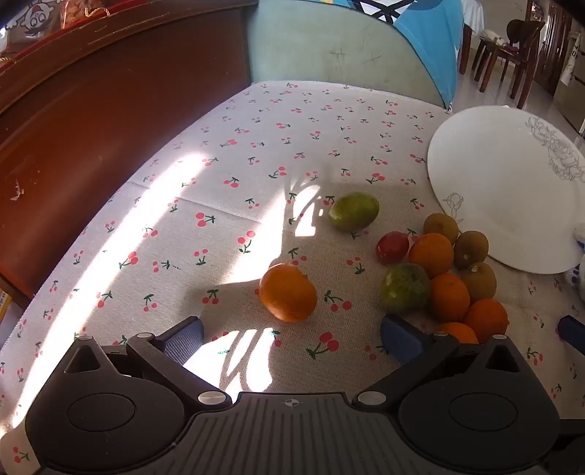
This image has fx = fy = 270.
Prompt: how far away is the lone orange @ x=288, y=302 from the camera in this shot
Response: 13.6 centimetres

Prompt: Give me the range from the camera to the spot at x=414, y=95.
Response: 31.9 centimetres

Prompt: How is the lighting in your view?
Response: It's bright, with streaks of sunlight and shadows falling across the table.

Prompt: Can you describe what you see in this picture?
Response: I see a table with a white, floral-patterned cover holding small orange, green, red and brownish round fruits and a white plate, with my gripper's dark fingers at the bottom and seating around the table.

